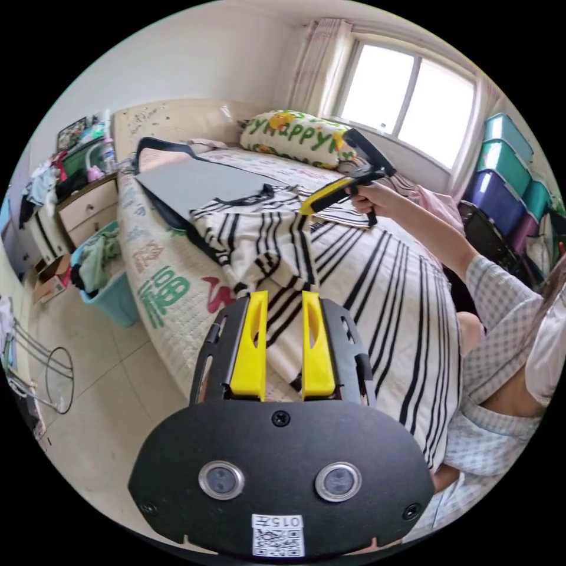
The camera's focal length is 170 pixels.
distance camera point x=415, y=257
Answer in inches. The camera is 16.6 inches from point x=415, y=257.
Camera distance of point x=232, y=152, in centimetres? It's 112.0 centimetres away.
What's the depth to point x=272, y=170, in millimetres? Estimated at 797 millimetres.
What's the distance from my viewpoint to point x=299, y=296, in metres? About 0.255 metres from the camera.
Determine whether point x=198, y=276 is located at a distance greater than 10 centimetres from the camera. yes
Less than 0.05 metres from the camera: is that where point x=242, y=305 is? no
